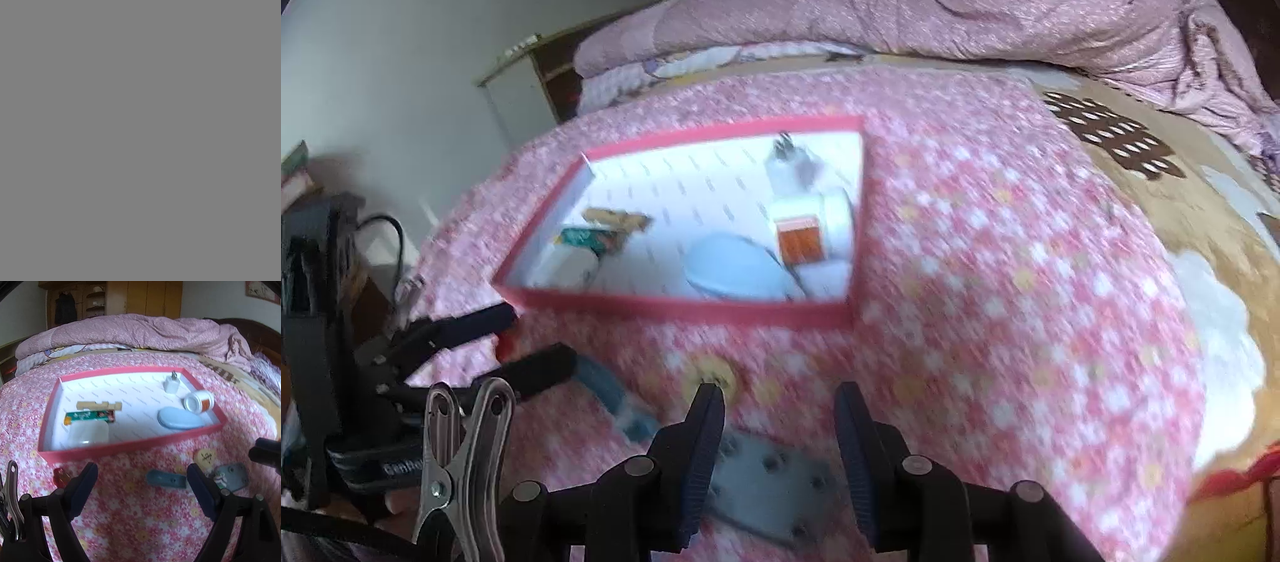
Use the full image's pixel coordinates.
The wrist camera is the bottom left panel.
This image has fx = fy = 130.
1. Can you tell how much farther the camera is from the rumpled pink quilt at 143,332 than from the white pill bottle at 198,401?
43.8 cm
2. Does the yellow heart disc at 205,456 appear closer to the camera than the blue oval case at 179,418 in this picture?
yes
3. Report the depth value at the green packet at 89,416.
18.6 cm
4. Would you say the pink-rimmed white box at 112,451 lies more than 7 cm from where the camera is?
yes
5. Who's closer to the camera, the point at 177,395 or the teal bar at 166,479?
the teal bar at 166,479
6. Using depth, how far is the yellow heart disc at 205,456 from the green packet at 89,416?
17.6 cm
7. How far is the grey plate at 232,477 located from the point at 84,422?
22.9 cm
